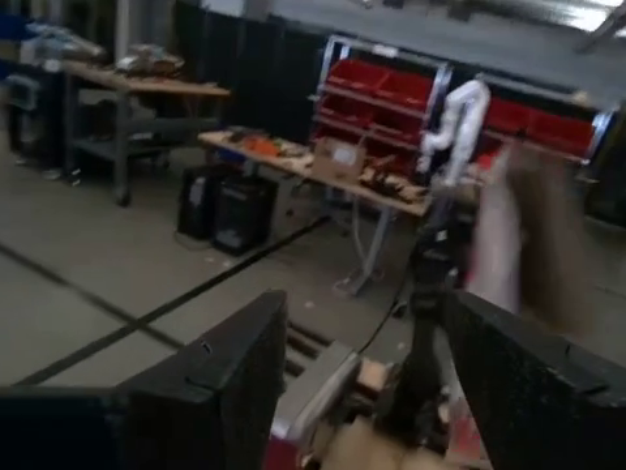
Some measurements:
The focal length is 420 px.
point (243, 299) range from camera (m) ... 2.77
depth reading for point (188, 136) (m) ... 4.41
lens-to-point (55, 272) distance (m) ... 2.58
